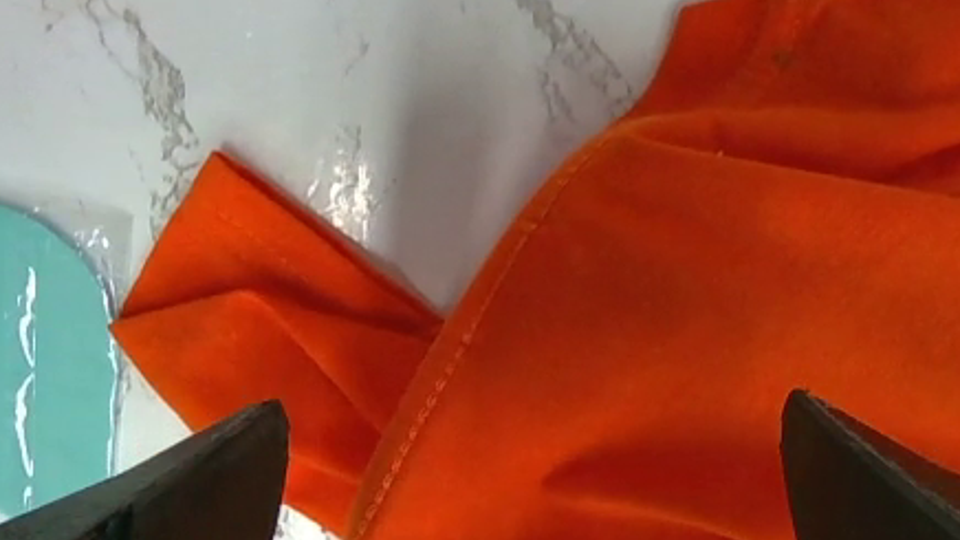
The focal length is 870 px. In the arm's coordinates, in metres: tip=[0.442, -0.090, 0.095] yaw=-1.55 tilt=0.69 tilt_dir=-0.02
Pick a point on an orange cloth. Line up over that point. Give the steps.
Orange cloth: pixel (544, 474)
Going straight down, the gripper lands at: (528, 383)
Offset right in the picture ~ 0.004 m
Offset up in the picture ~ -0.020 m
Picture right, in the arm's axes = (cos(yaw), sin(yaw)) = (cos(-1.55), sin(-1.55)) = (0.021, -1.000)
Picture up, in the arm's axes = (-sin(yaw), cos(yaw)) = (1.000, 0.021)
Move = offset right * picture right + offset up * picture up = 0.004 * (0.021, -1.000) + (-0.020) * (1.000, 0.021) = (-0.020, -0.004) m
Target = tip + move = (0.442, -0.090) + (-0.020, -0.004) = (0.422, -0.094) m
Length of the move = sqrt((-0.020)**2 + (-0.004)**2) = 0.02040 m
Lined up already (within 0.02 m)? 0.02040 >= 0.02, so no
